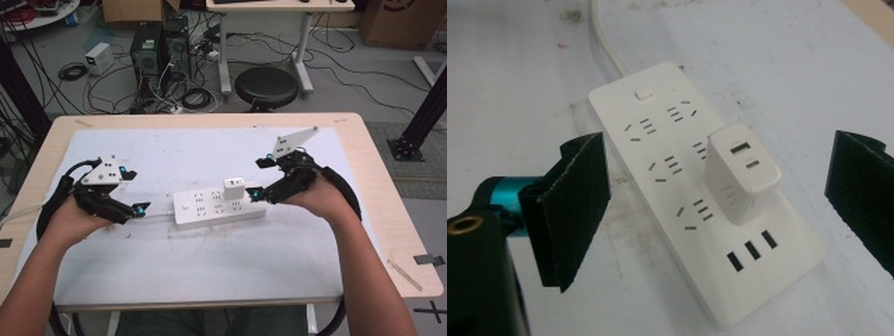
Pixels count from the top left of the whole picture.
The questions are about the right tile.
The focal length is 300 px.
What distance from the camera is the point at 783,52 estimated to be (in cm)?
33.0

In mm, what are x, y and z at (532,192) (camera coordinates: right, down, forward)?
(-34, 6, 78)

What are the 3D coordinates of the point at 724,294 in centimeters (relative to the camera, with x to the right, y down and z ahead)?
(3.2, 7.5, 17.9)

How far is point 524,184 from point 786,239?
16.3 centimetres

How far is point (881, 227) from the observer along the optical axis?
82 mm

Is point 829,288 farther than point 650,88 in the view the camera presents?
No

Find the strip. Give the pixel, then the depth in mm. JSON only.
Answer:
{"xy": [677, 189], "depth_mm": 216}

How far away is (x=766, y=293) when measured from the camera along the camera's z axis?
6.99 inches

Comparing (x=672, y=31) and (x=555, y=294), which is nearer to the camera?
(x=555, y=294)

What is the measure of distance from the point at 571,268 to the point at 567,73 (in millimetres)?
275

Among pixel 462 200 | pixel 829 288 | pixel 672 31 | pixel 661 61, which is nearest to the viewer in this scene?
pixel 829 288

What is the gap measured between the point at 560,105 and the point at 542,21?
0.141 m

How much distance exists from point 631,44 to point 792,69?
17.9 cm

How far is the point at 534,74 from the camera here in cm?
32.1

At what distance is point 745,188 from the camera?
161 millimetres

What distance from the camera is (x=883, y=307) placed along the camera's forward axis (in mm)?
196

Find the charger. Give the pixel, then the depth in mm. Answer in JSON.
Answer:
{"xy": [743, 171], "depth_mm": 166}

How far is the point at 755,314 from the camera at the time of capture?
0.198 meters

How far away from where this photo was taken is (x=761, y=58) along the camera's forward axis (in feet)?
1.072
